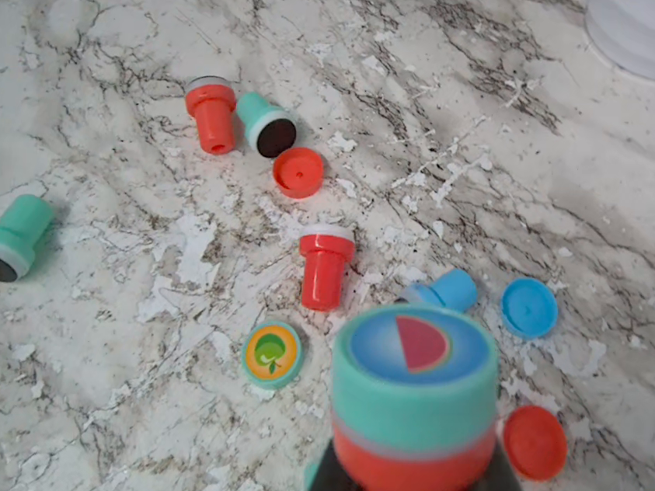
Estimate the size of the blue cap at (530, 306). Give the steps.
Real size: about 2.7 cm
Edges: (509, 328), (549, 288)
Apparent size = sqrt((549 - 509)^2 + (328 - 288)^2) = 57 px
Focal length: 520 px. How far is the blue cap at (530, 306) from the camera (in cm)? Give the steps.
Distance from the camera = focal length * real size / apparent size = 520 * 2.7 / 57 = 24.6 cm
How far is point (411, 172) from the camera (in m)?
0.29
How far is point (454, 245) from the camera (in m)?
0.27
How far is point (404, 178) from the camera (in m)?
0.29
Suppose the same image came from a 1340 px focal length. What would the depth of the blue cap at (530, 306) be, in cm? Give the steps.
Distance from the camera = focal length * real size / apparent size = 1340 * 2.7 / 57 = 63.5 cm
